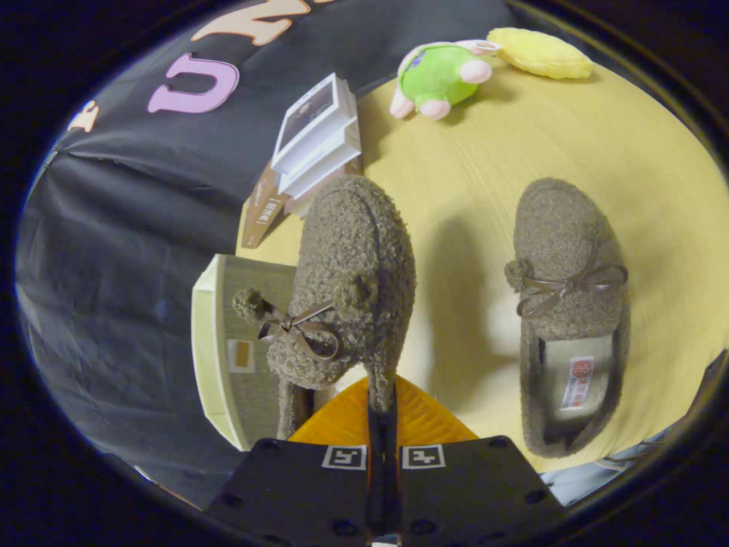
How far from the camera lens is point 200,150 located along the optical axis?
2.200ft

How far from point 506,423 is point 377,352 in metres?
0.191

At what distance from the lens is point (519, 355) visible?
18.3cm

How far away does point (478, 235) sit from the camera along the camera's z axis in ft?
0.766

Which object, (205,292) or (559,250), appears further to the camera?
(205,292)

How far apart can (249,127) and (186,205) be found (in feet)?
1.470

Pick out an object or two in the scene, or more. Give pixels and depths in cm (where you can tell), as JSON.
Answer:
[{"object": "storage box", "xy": [218, 357], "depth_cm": 21.5}, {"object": "table", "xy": [654, 191]}]

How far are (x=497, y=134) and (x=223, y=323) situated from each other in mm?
407

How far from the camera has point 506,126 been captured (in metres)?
0.221

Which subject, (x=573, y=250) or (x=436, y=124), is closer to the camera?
(x=573, y=250)

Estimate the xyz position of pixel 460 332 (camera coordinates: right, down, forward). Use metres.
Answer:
(0.095, 0.067, 0.228)

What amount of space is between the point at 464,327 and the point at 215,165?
103.9cm

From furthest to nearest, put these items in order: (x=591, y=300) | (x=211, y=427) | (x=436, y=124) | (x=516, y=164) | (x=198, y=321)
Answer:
(x=211, y=427) > (x=198, y=321) > (x=436, y=124) > (x=516, y=164) > (x=591, y=300)

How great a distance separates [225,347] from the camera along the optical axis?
0.739 feet

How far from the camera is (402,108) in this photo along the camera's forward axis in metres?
0.312

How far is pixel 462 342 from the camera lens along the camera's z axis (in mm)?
225

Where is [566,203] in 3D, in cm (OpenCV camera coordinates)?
(13.6, -5.8, 12.3)

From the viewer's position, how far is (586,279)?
0.337ft
